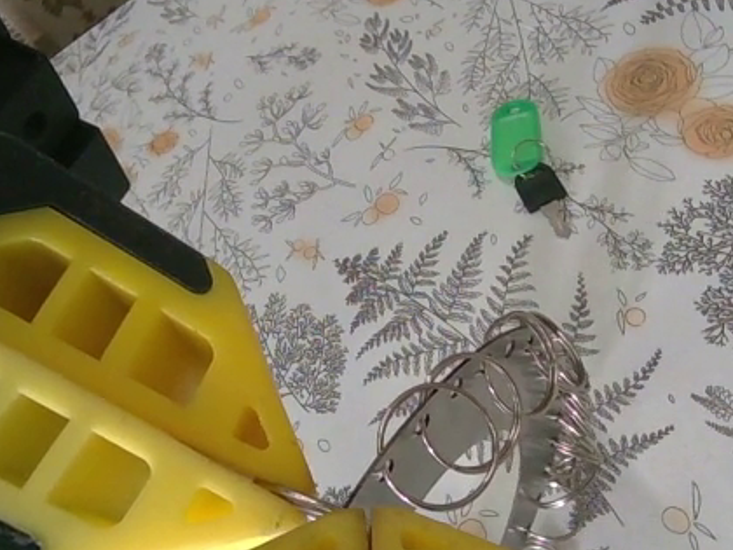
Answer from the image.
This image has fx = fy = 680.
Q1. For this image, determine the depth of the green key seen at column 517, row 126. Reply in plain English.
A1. The z-distance from the camera to the green key seen at column 517, row 126 is 12.2 in.

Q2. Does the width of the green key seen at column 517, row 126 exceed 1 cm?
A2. yes

